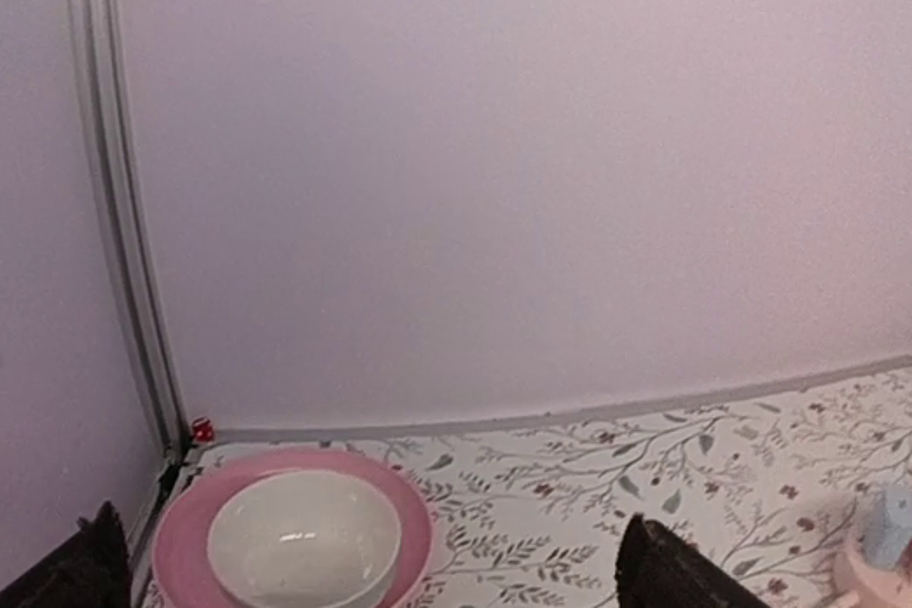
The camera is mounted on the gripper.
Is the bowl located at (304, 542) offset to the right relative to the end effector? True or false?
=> false
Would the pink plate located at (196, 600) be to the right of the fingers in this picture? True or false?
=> false
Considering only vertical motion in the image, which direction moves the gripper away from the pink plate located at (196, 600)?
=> up
